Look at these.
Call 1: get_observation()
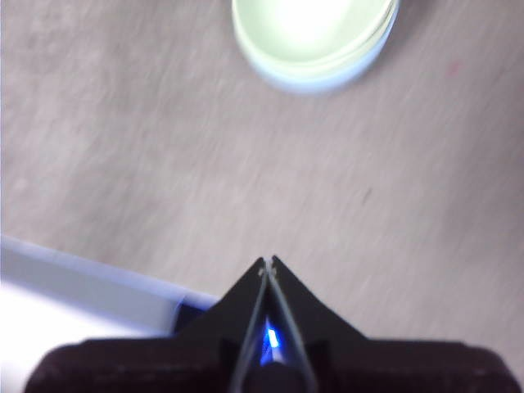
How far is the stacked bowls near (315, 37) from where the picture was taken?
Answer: About 373 mm
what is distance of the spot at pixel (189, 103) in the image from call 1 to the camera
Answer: About 409 mm
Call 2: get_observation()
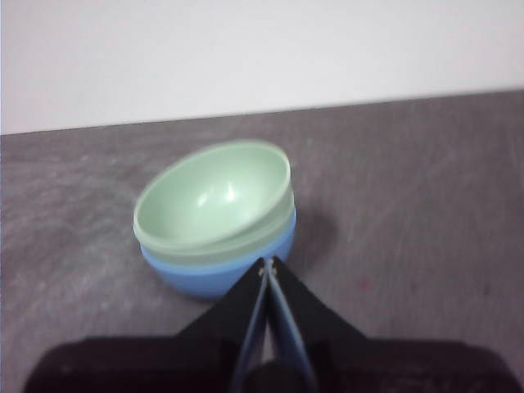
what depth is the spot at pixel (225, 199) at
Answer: About 367 mm
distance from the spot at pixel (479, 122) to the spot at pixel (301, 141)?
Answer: About 264 mm
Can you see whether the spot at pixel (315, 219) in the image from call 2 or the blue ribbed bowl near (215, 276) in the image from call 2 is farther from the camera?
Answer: The spot at pixel (315, 219) in the image from call 2
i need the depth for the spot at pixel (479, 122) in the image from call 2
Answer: About 549 mm
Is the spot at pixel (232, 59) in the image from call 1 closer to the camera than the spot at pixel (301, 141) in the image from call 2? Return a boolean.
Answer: True
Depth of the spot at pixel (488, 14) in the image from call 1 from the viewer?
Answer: About 332 mm
